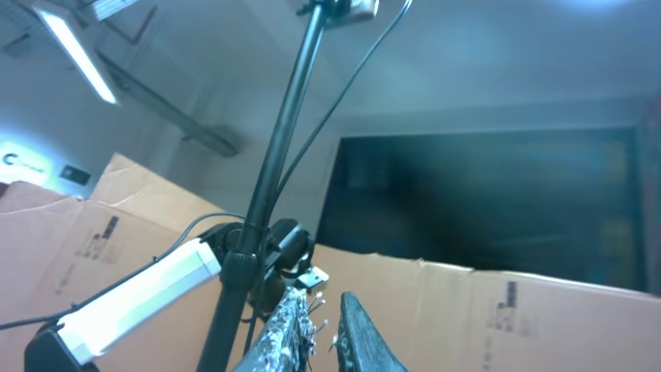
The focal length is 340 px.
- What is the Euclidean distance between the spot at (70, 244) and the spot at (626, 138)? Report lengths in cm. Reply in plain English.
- Between the spot at (70, 244) and the spot at (626, 138), the distance is 327.2 cm.
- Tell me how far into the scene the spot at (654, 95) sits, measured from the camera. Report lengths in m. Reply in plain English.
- Looking through the camera, the spot at (654, 95) is about 2.133 m away.
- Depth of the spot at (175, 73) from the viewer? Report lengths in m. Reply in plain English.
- In camera coordinates, the spot at (175, 73) has a depth of 3.507 m.
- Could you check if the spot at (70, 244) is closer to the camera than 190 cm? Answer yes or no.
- yes
